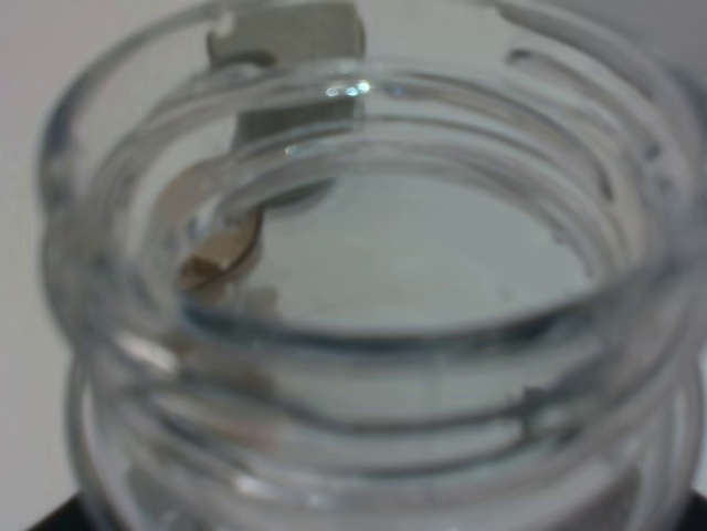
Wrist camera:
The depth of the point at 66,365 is 0.296 m.
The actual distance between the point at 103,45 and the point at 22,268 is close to 0.166 m.
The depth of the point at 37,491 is 0.264 m.
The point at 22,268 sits 0.328 m from the camera.
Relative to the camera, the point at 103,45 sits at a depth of 0.420 m.
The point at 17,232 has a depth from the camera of 0.336 m.
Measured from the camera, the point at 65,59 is 0.411 m away.
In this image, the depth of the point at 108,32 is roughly 0.437 m.
